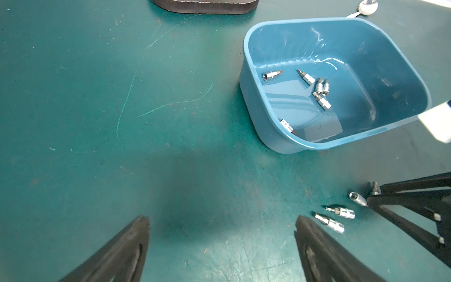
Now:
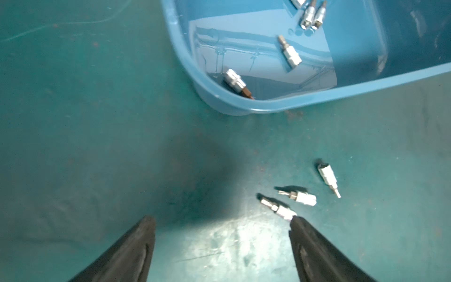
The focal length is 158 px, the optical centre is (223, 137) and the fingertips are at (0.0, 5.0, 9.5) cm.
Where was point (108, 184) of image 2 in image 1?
[208, 207]
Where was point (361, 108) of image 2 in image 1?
[367, 145]
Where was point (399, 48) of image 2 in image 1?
[382, 105]
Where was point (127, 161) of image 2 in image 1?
[218, 189]
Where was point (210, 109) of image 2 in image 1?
[268, 150]
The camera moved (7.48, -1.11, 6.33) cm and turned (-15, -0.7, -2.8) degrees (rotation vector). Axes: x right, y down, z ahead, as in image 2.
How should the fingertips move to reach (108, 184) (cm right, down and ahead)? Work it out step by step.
Match in image 1: (208, 207)
Lens distortion: small
With the camera's turn undone = (208, 207) rotated by (15, 0.7, 2.8) degrees = (209, 161)
Shift in x = 209 − 108 = 101 px
Pixels from centre = 209 − 223 = -14 px
Depth = (focal length × move right − pixels from centre × move ahead) ÷ shift = (158 × 7.48 − (-14) × 6.33) ÷ 101 = (1181.84 − (-88.62)) ÷ 101 = 1270.46 ÷ 101 = 12.6 cm
Right of the camera ≈ -9.2 cm
Down from the camera ≈ 3.5 cm
From the fingertips = (right, down, depth) − fingertips = (-9.2, 3.5, 12.6) − (0.0, 5.0, 9.5) = (-9.2, -1.5, 3.1) cm
Would the fingertips close on that exact spot? no
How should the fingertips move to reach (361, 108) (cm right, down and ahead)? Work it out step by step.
Match in image 1: (367, 145)
Lens distortion: small, but non-square pixels can throw off triangulation
Estimated depth ≈ 17.2 cm
Right of the camera ≈ 15.1 cm
Down from the camera ≈ -2.9 cm
From the fingertips = (right, down, depth) − fingertips = (15.1, -2.9, 17.2) − (0.0, 5.0, 9.5) = (15.1, -7.9, 7.7) cm
Would the fingertips close on that exact spot? no
